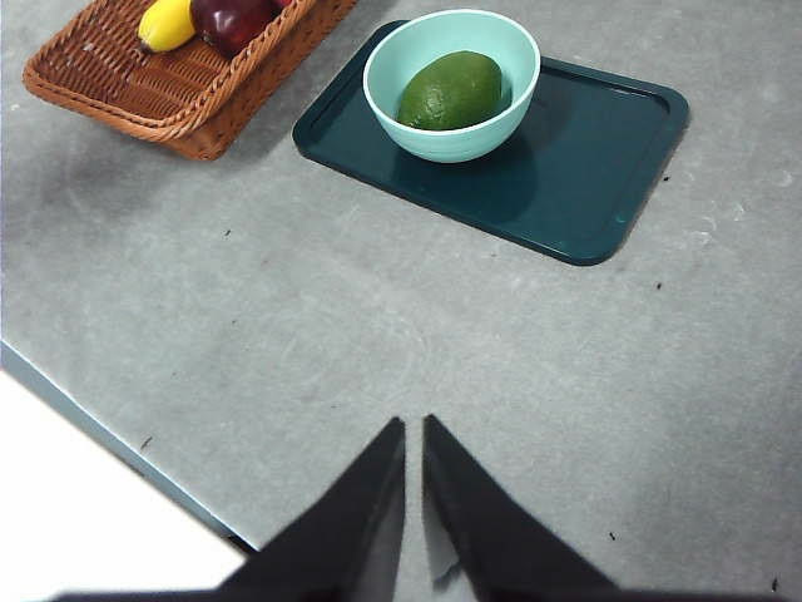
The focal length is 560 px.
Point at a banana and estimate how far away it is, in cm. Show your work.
Position in the image: (166, 25)
Opposite edges: (138, 29), (190, 20)
Size in pixels = sqrt((190 - 138)^2 + (29 - 20)^2) = 53 px
Real size: about 4.4 cm
Depth = focal length * real size / size in pixels = 560 * 4.4 / 53 = 46.5 cm
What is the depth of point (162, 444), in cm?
34.9
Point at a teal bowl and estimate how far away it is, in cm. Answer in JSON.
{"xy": [421, 40], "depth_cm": 42.3}
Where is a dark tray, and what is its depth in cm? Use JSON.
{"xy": [560, 191], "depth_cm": 39.2}
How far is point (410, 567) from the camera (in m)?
0.294
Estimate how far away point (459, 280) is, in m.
0.374
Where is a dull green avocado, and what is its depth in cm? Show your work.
Position in the image: (455, 93)
Opposite edges: (404, 90), (500, 90)
Size in pixels = 500 - 404 = 96 px
Real size: about 6.7 cm
Depth = focal length * real size / size in pixels = 560 * 6.7 / 96 = 39.1 cm
